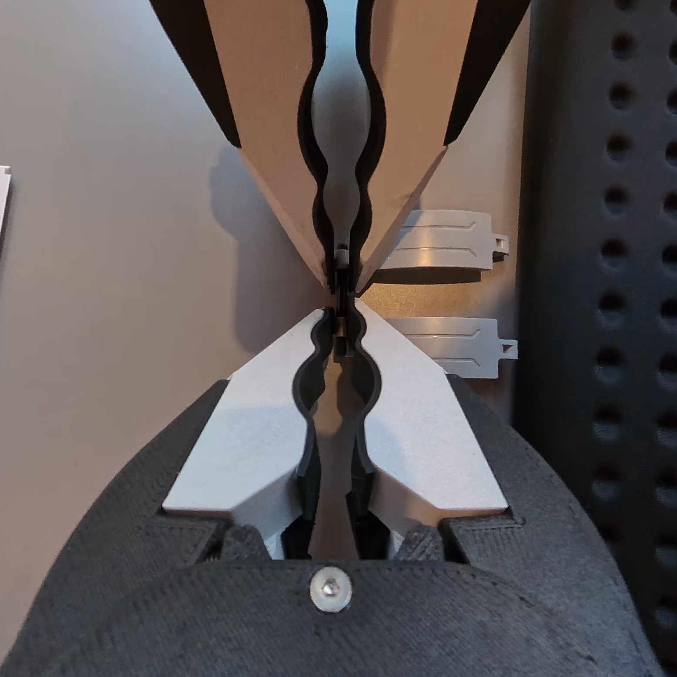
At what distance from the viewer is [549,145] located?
149mm

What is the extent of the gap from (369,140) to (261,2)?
4.5 centimetres

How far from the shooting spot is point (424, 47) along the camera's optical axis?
0.293 feet

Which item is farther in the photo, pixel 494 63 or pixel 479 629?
pixel 494 63

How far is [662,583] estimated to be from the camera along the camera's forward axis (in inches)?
4.99

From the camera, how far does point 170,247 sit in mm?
161

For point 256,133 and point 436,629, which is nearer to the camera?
point 436,629

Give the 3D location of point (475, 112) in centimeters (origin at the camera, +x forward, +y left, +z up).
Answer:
(16.6, -6.4, 10.6)

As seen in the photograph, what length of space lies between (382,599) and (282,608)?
0.046 feet

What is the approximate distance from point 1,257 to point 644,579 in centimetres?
29.5

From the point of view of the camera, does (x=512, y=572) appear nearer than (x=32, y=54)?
Yes

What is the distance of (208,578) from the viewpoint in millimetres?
51

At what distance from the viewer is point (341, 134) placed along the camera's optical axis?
16.6cm

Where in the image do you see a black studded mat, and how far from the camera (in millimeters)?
[648, 287], 137 millimeters

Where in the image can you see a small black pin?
(339,344)

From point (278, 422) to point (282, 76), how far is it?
0.089m

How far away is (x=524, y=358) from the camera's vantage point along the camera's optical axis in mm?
148

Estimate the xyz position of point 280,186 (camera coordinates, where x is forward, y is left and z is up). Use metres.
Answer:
(0.114, 0.019, 0.049)

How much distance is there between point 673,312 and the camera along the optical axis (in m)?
0.136
